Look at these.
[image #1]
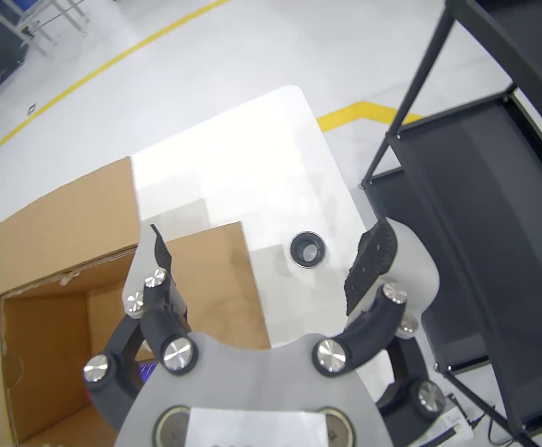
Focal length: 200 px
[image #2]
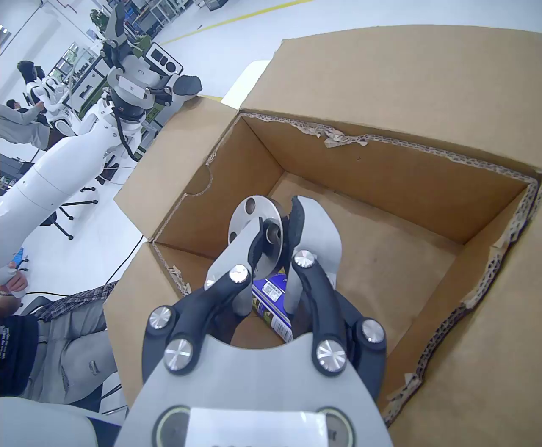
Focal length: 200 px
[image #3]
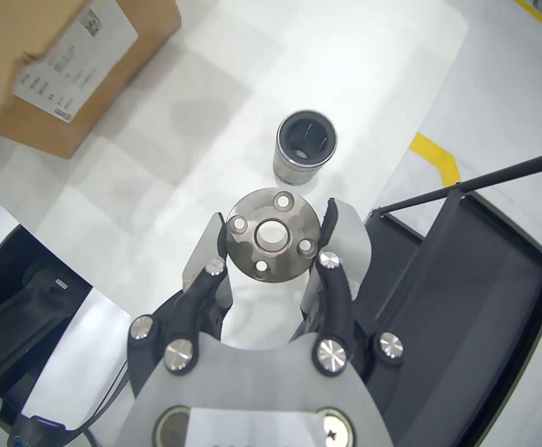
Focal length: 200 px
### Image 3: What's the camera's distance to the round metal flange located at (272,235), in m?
Close to 0.233 m.

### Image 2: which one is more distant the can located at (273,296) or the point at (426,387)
It would be the can located at (273,296).

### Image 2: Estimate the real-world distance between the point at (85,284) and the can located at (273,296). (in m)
Around 2.347 m, point to point.

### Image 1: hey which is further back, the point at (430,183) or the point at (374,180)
The point at (374,180) is more distant.

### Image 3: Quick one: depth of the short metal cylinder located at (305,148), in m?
0.206 m or so.

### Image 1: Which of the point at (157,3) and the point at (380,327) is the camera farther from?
The point at (157,3) is further.

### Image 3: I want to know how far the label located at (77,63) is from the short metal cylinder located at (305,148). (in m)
Best guess: 0.246 m.

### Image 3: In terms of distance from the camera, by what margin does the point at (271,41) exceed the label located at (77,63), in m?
Around 0.063 m, I think.

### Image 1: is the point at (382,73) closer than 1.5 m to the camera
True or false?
True.

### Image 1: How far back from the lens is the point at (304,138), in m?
About 0.390 m.

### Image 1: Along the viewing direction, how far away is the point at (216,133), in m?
The point at (216,133) sits about 0.437 m away.

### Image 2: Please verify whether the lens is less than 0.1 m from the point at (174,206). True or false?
False.

